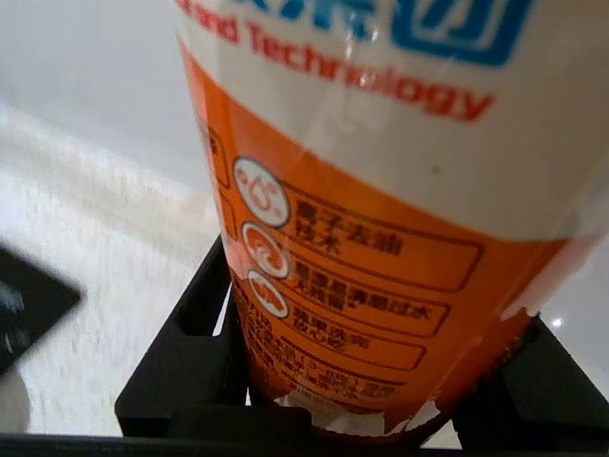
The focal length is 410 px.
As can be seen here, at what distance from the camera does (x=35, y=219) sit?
292mm

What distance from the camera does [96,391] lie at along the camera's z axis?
21.3 cm

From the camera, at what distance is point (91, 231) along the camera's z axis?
0.289 m

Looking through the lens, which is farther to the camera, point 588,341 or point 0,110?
point 0,110

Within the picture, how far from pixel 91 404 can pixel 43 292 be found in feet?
0.268

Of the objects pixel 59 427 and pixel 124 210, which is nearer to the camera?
pixel 59 427

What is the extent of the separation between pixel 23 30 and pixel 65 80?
33 millimetres

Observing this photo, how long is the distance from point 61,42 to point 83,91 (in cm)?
2.9

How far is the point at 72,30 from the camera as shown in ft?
0.741

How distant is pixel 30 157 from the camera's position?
0.967 ft

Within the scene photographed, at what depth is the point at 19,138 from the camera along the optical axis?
0.948ft

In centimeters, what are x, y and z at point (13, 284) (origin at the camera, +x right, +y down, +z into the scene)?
(-17.8, 3.4, 24.9)

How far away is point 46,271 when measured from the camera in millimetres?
258

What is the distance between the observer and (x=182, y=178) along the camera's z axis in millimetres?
262

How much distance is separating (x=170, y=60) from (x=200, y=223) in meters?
0.100

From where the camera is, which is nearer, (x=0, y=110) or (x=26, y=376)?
(x=26, y=376)

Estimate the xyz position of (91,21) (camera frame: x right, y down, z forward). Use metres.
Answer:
(-0.113, -0.110, 0.217)
